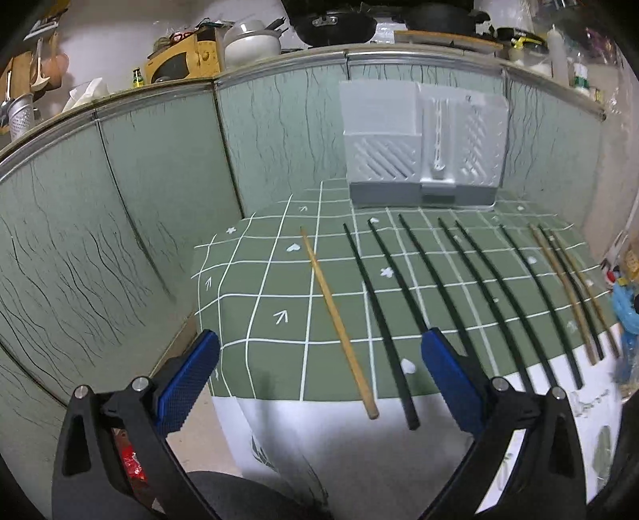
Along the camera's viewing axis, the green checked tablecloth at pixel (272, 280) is 241 mm out.
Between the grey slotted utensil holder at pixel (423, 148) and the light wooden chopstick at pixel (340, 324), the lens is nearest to the light wooden chopstick.
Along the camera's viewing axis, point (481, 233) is 267 mm out.
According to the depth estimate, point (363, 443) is 117 mm from the camera.
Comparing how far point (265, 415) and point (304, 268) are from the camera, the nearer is point (265, 415).
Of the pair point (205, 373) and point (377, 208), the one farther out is point (377, 208).
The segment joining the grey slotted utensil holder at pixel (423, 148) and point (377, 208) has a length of 110 mm.
